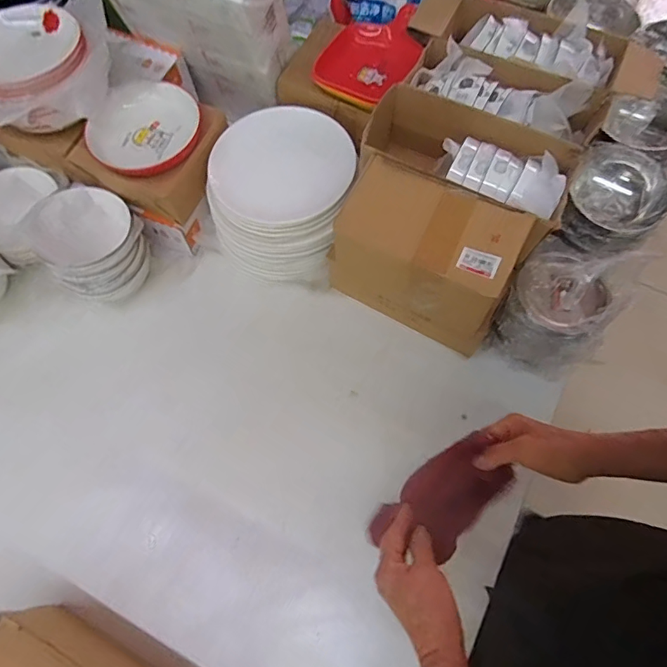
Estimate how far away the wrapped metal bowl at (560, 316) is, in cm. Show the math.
Opposite edges: (609, 254), (546, 377)
Actual size ≈ 20.4 cm
Size in the image = √((609 − 546)² + (377 − 254)²) = 138 px
Focal length ≈ 470 px
Depth = focal length × actual size ÷ size in the image = 470 × 20.4 ÷ 138 = 69.5 cm
